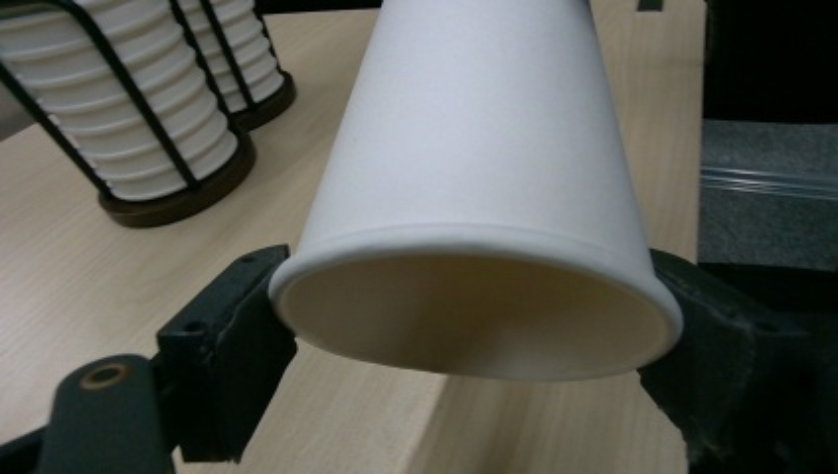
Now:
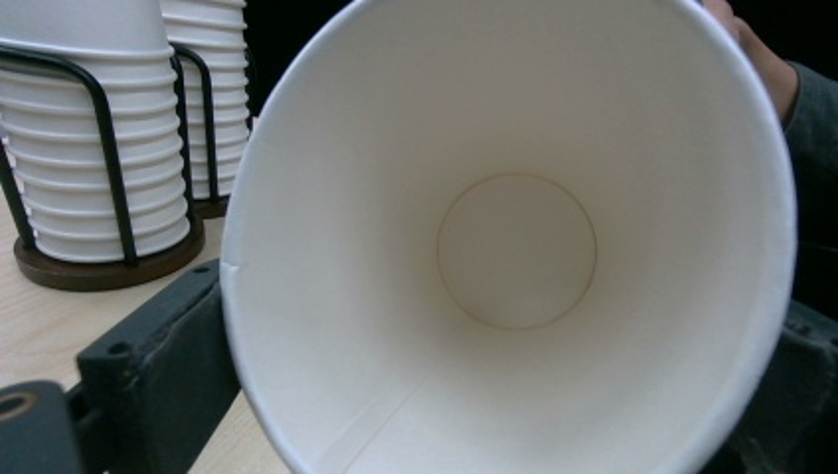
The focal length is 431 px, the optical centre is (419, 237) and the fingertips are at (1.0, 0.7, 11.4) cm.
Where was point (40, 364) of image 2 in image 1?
[151, 292]
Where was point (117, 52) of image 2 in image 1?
out of view
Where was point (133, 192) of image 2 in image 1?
[166, 117]
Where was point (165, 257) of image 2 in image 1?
[223, 174]
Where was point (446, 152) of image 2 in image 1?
out of view
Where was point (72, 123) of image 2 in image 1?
[78, 59]
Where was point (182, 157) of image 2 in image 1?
[202, 70]
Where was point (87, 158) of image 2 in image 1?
[109, 93]
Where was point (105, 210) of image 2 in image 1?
[149, 142]
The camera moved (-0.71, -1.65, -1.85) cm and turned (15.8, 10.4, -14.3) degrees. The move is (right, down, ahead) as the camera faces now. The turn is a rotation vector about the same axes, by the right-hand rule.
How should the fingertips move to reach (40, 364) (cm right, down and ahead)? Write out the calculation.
Same point in image 1: (151, 292)
Lens distortion: small
Corrected for the turn = (151, 292) rotated by (-15.8, -10.4, 14.3) degrees = (-17, 341)
Shift in x = -17 − 40 = -57 px
Pixels from centre = -17 − 419 = -436 px
Depth = (focal length × move right − pixels from centre × move ahead) ÷ shift = (431 × (-0.71) − (-436) × (-1.85)) ÷ (-57) = (-306.01 − 806.6) ÷ (-57) = -1112.61 ÷ (-57) = 19.5 cm
Right of the camera ≈ -17.3 cm
Down from the camera ≈ 5.8 cm
From the fingertips = (right, down, depth) − fingertips = (-17.3, 5.8, 19.5) − (1.0, 0.7, 11.4) = (-18.3, 5.1, 8.1) cm
Is that point where the fingertips would close? no
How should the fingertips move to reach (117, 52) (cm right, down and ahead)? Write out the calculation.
Same point in image 1: out of view, so can't triangulate
Estimated depth ≈ 21.7 cm
Right of the camera ≈ -15.4 cm
Down from the camera ≈ -9.5 cm
From the fingertips = (right, down, depth) − fingertips = (-15.4, -9.5, 21.7) − (1.0, 0.7, 11.4) = (-16.4, -10.2, 10.3) cm
Is that point where the fingertips would close? no
